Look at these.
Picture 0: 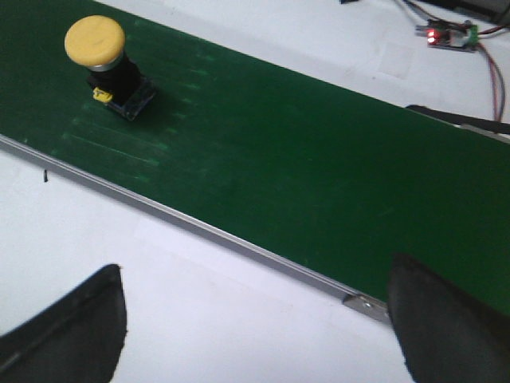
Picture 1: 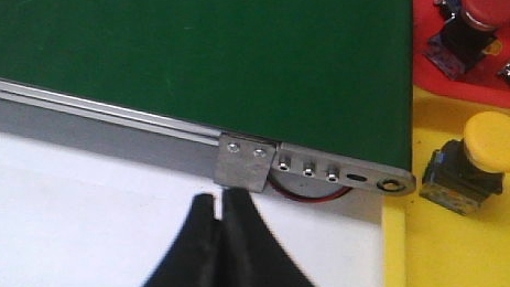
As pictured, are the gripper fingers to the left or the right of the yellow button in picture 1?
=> Left.
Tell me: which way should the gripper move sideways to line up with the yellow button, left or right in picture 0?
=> Left.
